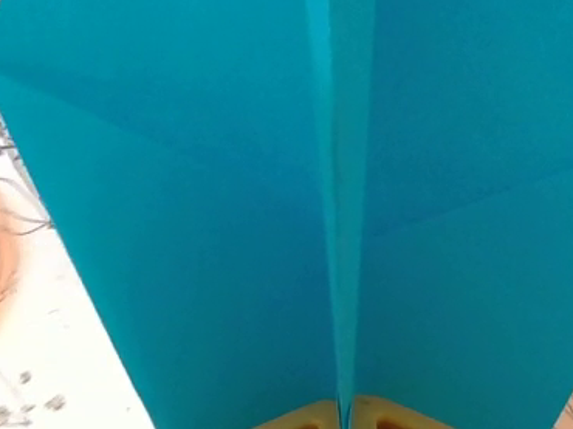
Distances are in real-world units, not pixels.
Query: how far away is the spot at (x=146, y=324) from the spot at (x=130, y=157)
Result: about 0.025 m
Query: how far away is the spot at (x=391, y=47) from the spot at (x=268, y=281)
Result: about 0.037 m
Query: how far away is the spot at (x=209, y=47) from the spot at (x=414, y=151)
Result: about 0.031 m
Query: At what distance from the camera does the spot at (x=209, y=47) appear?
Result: about 0.084 m
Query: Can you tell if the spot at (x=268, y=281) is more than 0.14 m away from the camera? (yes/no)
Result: no
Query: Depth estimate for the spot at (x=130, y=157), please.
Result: about 0.088 m
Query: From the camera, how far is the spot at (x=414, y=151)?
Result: about 0.082 m
